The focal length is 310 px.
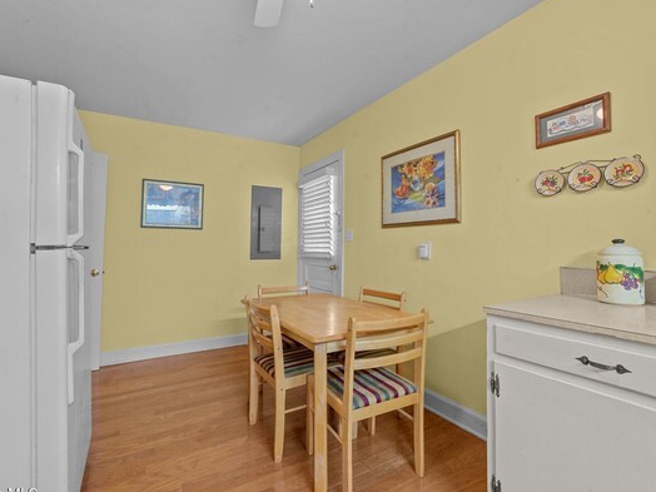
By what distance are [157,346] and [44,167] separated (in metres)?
2.70

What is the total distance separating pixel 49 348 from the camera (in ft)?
3.32

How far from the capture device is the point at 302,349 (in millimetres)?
1994

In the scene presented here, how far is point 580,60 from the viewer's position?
1535 millimetres

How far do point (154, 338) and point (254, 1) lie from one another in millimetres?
3070

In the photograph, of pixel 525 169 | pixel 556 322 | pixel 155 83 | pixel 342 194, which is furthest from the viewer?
pixel 342 194

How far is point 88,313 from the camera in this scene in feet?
5.31

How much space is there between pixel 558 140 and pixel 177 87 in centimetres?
264

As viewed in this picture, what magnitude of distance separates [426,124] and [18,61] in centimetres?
287

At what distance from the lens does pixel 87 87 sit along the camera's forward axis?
2.52 metres

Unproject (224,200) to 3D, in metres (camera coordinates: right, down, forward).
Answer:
(-1.18, -0.51, 3.60)

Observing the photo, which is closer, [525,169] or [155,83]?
[525,169]

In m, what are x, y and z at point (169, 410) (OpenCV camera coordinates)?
(-1.11, 1.16, 2.18)

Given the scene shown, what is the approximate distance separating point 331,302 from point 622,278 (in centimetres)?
156

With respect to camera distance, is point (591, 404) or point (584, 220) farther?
point (584, 220)

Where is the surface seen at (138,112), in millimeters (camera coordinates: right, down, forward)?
(-1800, -1268, 2991)

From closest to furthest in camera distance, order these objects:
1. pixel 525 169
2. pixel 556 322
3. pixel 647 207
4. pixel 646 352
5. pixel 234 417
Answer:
pixel 646 352 < pixel 556 322 < pixel 647 207 < pixel 525 169 < pixel 234 417

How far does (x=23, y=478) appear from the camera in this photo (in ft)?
3.27

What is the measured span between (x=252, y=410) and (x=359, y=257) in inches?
60.7

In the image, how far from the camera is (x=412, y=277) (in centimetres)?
238

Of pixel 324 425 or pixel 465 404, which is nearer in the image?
pixel 324 425

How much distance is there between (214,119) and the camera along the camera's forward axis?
10.4ft

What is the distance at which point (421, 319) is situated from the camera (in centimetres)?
146
